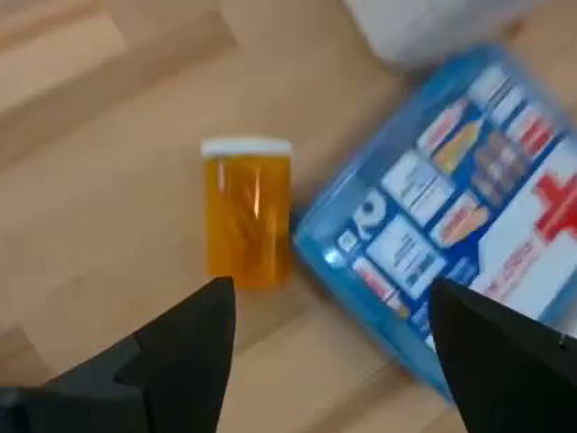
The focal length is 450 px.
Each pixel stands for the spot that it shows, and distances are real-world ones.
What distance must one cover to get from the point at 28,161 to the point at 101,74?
64 millimetres

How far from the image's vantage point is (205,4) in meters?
0.271

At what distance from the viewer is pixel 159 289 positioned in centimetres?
26.0

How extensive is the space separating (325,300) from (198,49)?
17.1cm

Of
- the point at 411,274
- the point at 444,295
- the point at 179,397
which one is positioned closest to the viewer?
the point at 179,397

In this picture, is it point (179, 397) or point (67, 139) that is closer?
point (179, 397)

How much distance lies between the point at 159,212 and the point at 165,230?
11 mm

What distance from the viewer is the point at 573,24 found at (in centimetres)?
33.4

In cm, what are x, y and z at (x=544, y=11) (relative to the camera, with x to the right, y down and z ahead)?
(19.0, -15.2, 32.8)

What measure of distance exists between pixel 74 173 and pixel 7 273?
6.4cm

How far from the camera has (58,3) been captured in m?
0.254

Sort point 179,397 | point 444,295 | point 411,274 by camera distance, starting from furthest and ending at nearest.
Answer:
point 411,274 > point 444,295 > point 179,397

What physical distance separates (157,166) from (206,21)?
93 mm

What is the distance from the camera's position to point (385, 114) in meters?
0.289

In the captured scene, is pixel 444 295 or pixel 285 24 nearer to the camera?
pixel 444 295

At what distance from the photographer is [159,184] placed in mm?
263

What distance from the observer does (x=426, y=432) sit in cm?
28.5

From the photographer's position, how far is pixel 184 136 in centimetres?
26.6

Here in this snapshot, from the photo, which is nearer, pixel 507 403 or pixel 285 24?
pixel 507 403

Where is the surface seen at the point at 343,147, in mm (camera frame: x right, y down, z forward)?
(35, -44, 284)

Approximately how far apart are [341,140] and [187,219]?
107mm

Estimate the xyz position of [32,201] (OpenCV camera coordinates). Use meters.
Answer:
(-0.141, -0.008, 0.248)

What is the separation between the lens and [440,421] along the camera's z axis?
287 millimetres
